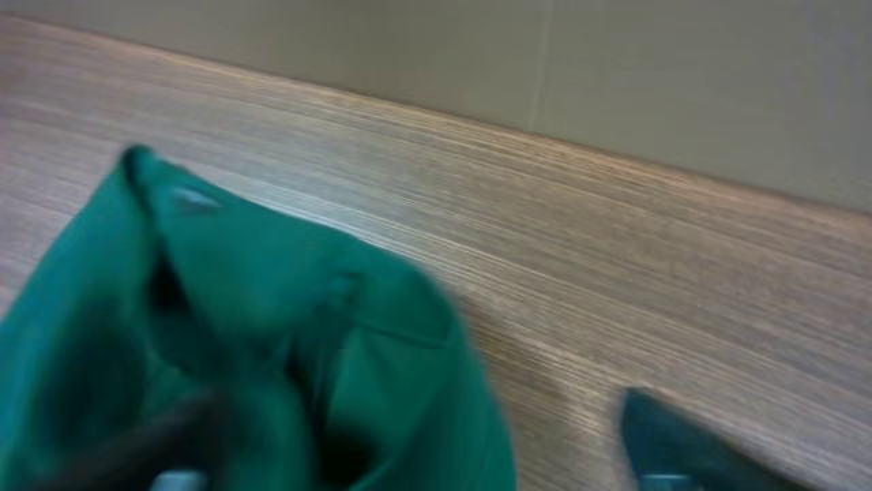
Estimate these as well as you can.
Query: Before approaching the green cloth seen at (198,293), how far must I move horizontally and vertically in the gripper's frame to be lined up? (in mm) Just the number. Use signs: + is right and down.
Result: -151, 75
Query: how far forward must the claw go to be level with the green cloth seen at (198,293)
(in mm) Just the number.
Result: 171
